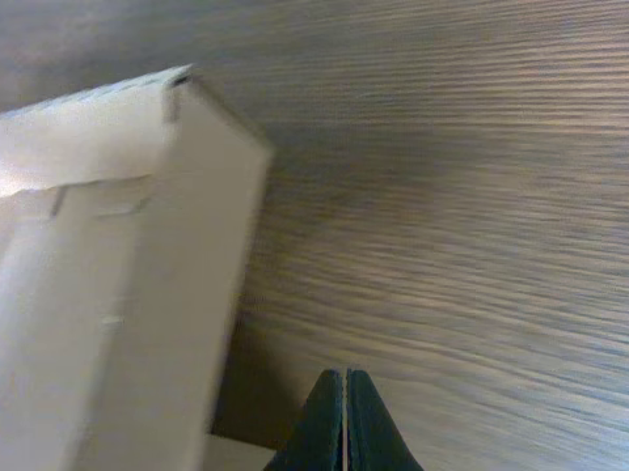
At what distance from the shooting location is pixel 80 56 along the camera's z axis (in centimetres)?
29.2

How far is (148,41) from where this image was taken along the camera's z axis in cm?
25.7

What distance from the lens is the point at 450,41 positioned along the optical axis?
6.55 inches

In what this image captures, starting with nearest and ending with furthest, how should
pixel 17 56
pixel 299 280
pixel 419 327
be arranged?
pixel 419 327 < pixel 299 280 < pixel 17 56

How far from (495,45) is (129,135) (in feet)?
0.453

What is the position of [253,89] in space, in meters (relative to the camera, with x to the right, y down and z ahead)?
(-0.030, -0.074, 0.217)

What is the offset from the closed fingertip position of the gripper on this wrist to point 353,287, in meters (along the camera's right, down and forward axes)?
(0.010, -0.012, 0.092)

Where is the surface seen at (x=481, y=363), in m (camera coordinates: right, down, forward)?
(0.064, 0.049, 0.158)

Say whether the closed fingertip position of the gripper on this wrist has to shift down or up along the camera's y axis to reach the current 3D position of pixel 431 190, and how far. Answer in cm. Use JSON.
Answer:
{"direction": "up", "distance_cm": 5.3}

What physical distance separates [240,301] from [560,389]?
146 millimetres

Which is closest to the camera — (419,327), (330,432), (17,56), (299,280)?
(330,432)

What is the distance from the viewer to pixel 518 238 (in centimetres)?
15.2

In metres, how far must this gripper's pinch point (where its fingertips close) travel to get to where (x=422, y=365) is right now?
0.085

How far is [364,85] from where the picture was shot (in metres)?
0.185

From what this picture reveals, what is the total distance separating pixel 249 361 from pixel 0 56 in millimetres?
317

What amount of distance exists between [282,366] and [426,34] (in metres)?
0.161

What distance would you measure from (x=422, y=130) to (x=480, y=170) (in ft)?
0.096

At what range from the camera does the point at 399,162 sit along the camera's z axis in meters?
0.177

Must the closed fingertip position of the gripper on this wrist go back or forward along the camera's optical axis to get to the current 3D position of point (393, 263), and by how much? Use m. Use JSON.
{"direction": "forward", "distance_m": 0.082}

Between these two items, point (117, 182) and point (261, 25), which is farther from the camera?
point (261, 25)

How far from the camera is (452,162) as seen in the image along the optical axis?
0.165m

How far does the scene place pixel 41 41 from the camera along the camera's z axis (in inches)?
12.43

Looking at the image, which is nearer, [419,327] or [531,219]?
[531,219]

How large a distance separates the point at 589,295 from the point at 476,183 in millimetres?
56

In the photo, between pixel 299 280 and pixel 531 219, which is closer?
pixel 531 219

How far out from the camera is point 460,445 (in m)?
0.161

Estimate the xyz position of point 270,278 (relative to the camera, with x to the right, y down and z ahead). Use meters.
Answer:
(-0.021, 0.021, 0.209)
